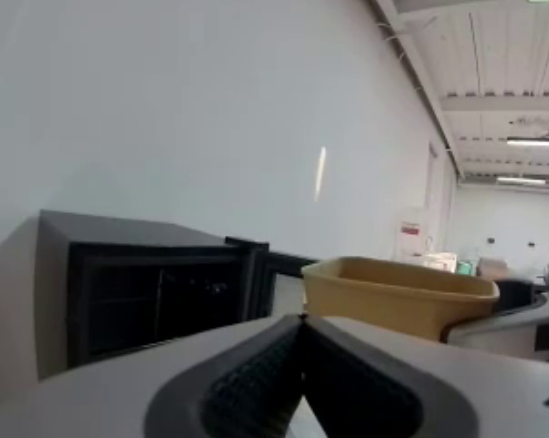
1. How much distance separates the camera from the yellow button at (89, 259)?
I'd need a view that shows the yellow button, and this one doesn't.
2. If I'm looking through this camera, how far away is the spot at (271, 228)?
Roughly 121 centimeters.
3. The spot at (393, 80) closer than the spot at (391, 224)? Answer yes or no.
Yes.
